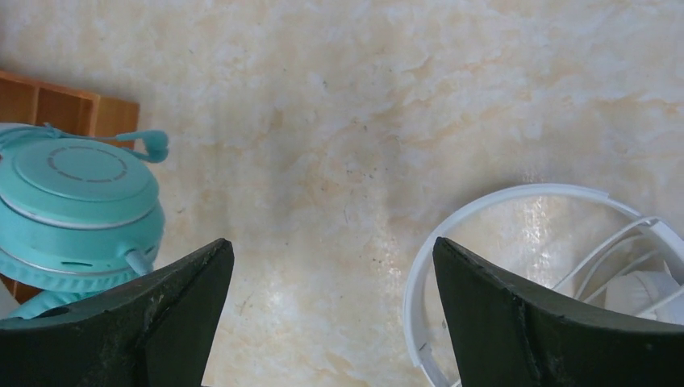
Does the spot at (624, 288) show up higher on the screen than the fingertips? no
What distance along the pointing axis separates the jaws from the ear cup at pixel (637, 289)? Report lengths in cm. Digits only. 0.8
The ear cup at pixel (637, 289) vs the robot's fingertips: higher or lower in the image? lower
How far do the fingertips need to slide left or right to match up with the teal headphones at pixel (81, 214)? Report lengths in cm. 11.7 left
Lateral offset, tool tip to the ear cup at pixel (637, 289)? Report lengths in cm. 17.9 right
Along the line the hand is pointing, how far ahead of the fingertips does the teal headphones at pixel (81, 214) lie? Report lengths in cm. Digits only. 1.6
